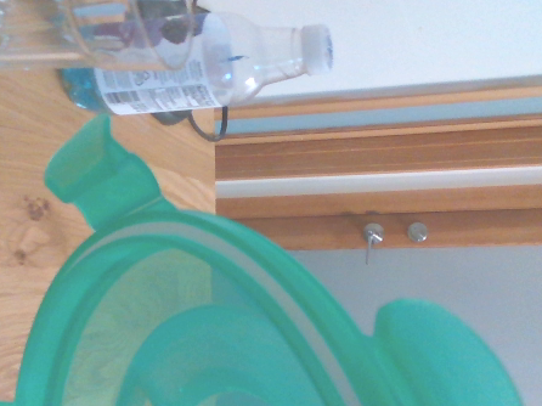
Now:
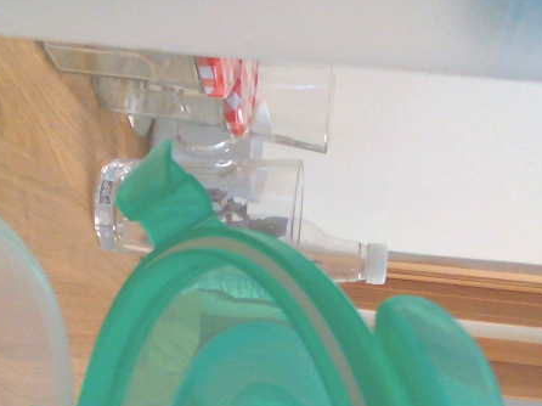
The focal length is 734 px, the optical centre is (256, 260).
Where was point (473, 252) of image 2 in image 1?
[534, 64]
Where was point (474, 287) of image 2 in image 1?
out of view
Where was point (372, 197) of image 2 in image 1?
[386, 11]
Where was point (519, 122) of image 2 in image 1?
out of view
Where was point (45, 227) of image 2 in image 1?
out of view
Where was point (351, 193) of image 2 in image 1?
[361, 11]
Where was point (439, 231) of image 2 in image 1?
[482, 43]
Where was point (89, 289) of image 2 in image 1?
out of view
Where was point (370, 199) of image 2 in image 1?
[385, 15]
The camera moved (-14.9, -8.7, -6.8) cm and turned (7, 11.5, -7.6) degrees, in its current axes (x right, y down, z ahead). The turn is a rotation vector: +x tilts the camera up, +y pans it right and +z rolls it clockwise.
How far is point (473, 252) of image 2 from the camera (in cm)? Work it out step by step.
Same point in image 1: (534, 64)
Lens distortion: small
Without the rotation = (534, 64) rotated by (-7, -11.5, 7.6) degrees = (387, 191)
Shift in x = 387 − 473 = -86 px
Pixels from centre = 387 − 256 = 131 px
Depth = (focal length × move right − pixels from centre × move ahead) ÷ shift = (734 × (-14.9) − 131 × (-6.8)) ÷ (-86) = (-10936.6 − (-890.8)) ÷ (-86) = -10045.8 ÷ (-86) = 116.8 cm
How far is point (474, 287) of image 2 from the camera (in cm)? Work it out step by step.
Same point in image 1: out of view, so can't triangulate
Depth ≈ 212.9 cm
